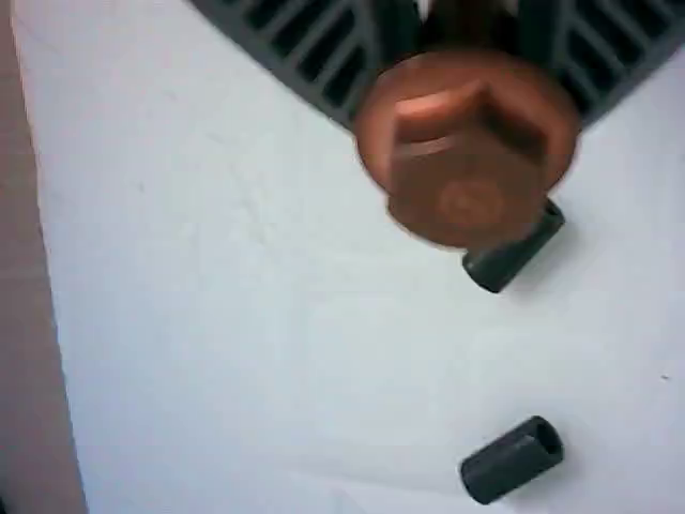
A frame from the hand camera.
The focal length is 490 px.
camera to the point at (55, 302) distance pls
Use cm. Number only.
28

